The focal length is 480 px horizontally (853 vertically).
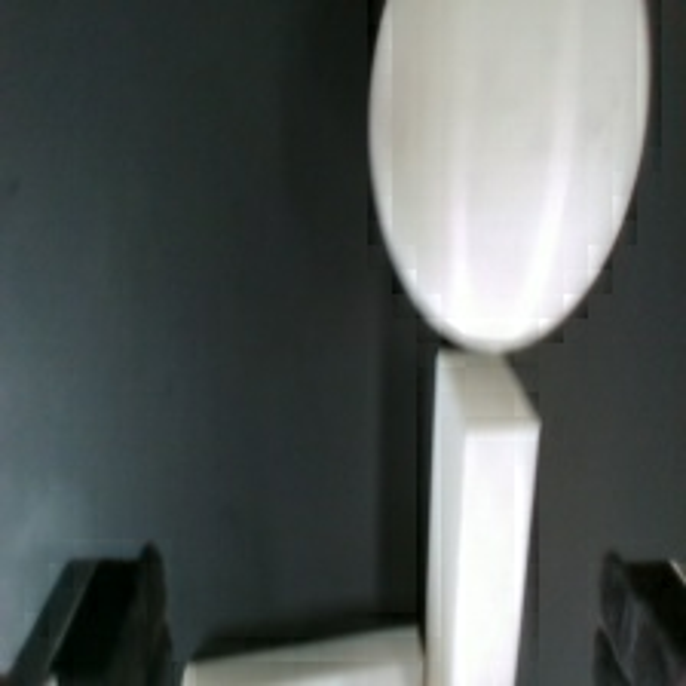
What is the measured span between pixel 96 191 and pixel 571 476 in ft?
0.544

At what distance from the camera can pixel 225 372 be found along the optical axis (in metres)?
0.155

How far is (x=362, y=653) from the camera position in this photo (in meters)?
0.175

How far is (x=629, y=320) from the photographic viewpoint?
0.542 feet

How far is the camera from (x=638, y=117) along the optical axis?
0.096m

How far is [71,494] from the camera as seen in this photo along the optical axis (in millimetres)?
159

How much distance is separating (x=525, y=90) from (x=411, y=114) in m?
0.022

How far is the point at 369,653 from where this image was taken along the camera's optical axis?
175mm

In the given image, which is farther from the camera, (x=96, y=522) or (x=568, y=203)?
(x=96, y=522)

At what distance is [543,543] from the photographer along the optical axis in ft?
0.596

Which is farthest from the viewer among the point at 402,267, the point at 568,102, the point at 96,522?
the point at 96,522

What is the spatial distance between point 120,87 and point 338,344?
75 mm

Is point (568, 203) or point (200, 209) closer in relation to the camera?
point (568, 203)

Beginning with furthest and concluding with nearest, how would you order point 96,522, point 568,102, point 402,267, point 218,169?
point 96,522 > point 218,169 > point 402,267 > point 568,102

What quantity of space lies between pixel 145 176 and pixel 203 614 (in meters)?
0.089

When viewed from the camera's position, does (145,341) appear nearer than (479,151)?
No

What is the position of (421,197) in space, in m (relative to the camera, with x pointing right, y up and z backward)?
(0.016, 0.017, -0.104)

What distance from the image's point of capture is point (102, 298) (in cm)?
14.6

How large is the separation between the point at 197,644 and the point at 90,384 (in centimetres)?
6.5

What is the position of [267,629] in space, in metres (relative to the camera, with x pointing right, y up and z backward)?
(-0.029, -0.060, -0.177)

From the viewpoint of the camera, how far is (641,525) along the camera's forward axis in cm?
18.4

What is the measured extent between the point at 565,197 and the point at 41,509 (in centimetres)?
16.4

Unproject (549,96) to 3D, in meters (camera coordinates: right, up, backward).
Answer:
(0.038, 0.026, -0.093)
